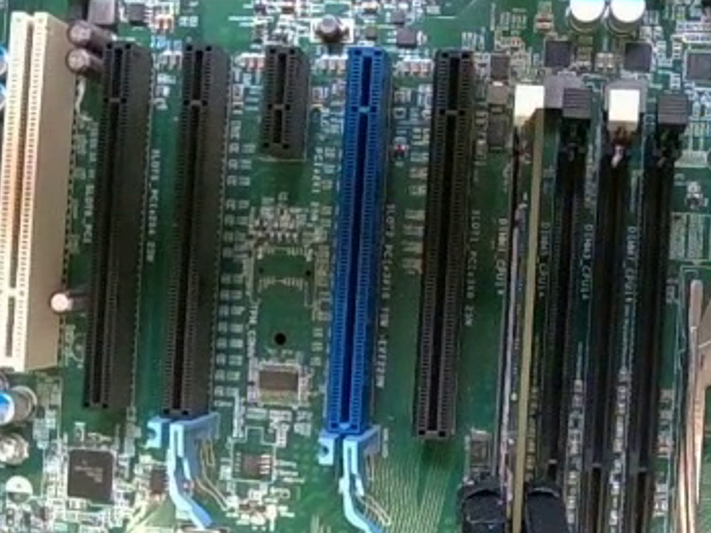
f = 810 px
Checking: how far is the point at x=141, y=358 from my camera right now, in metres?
Depth: 0.207m.
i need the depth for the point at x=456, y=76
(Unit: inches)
It's roughly 7.4in from the lens.
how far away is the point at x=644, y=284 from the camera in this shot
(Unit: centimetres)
I'd estimate 18.0cm.
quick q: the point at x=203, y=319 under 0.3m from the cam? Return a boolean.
true
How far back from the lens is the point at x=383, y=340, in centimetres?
19.5cm, roughly.
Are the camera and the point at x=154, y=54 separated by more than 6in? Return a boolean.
true
